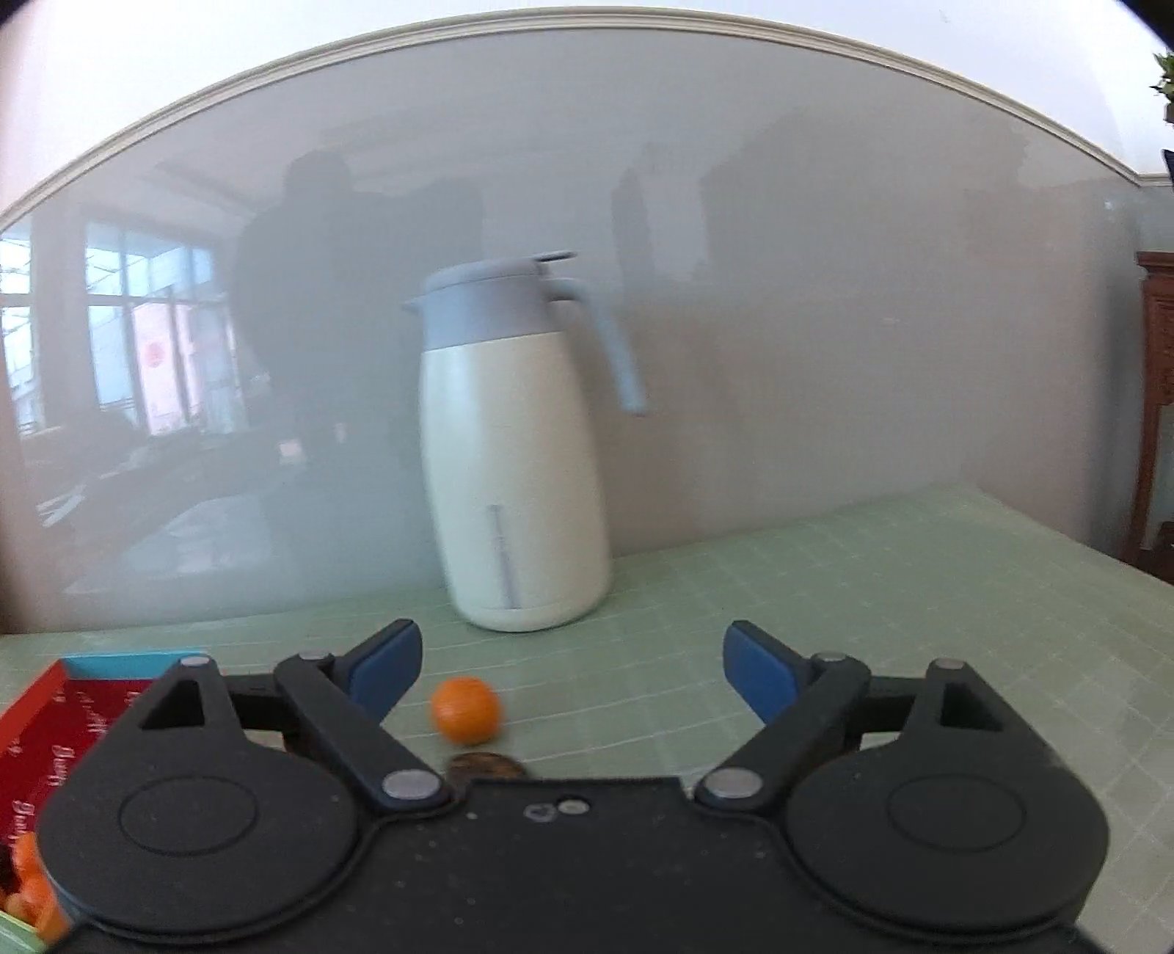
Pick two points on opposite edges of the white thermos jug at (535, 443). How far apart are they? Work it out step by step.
Actual size ~ 25.2 cm
Opposite edges: (520, 259), (550, 626)
Size in pixels = sqrt((550 - 520)**2 + (626 - 259)**2) = 368 px
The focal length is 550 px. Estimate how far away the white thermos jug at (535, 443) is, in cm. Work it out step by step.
Distance = focal length * actual size / size in pixels = 550 * 25.2 / 368 = 37.7 cm
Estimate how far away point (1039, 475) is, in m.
0.57
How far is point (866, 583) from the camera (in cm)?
37.0
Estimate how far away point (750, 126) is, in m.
0.42
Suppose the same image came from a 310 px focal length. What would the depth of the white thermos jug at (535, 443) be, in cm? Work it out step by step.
Distance = focal length * actual size / size in pixels = 310 * 25.2 / 368 = 21.2 cm
